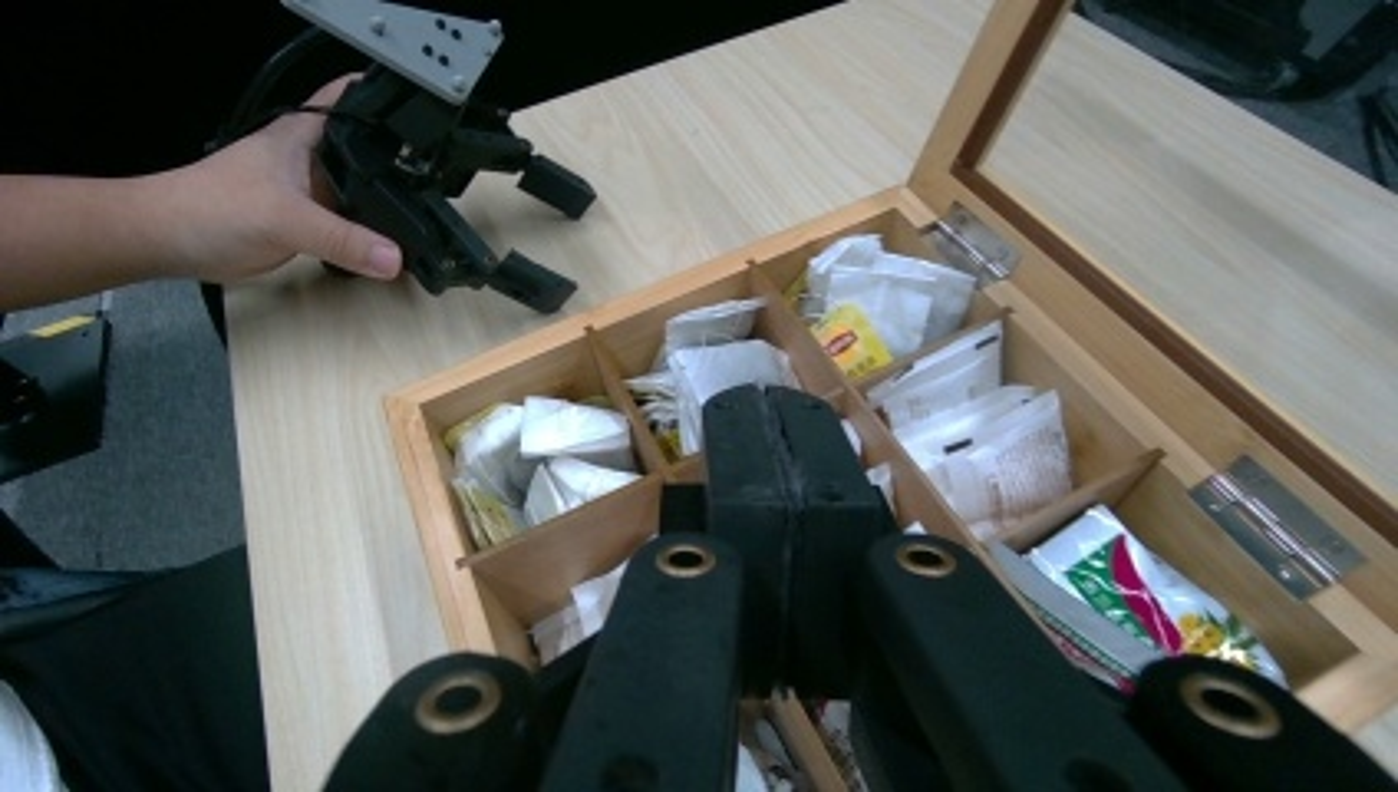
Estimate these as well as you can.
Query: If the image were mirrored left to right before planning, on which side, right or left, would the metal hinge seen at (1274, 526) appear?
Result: Left.
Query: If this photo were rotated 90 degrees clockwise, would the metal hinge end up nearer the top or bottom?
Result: Bottom.
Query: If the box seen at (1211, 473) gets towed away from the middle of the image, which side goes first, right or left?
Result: Right.
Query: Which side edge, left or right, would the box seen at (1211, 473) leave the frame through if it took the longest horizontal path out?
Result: Left.
